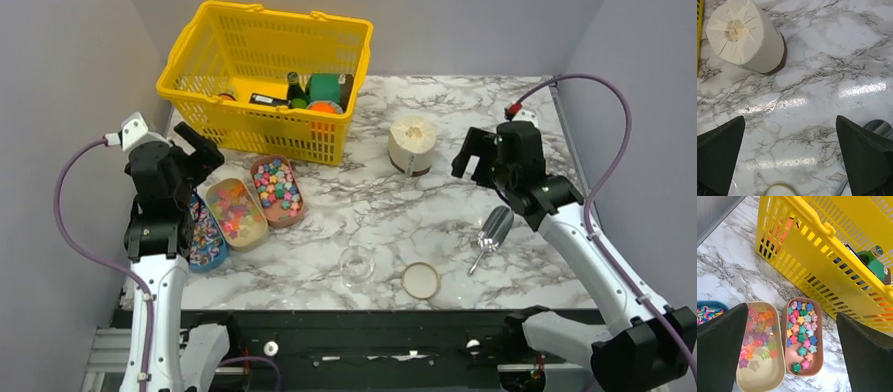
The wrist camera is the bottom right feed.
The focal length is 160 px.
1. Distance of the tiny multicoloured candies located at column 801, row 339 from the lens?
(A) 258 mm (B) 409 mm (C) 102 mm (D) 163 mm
(B)
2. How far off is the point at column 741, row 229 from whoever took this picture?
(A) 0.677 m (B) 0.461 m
(B)
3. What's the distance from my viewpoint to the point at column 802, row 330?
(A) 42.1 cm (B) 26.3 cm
(A)
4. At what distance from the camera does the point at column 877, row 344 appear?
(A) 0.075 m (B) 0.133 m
(A)
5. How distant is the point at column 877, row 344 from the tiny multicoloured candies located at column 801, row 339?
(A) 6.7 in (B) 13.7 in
(B)
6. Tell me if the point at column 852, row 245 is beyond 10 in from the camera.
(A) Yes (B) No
(A)
